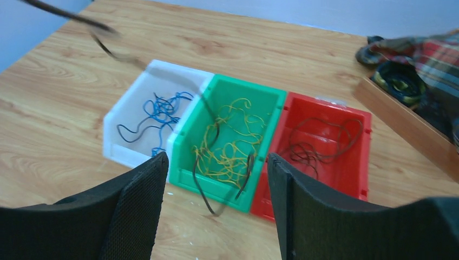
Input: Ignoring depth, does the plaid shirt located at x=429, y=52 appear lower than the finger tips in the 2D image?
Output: no
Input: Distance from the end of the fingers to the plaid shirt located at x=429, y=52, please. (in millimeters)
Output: 344 mm
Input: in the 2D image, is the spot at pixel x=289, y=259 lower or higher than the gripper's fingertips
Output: lower
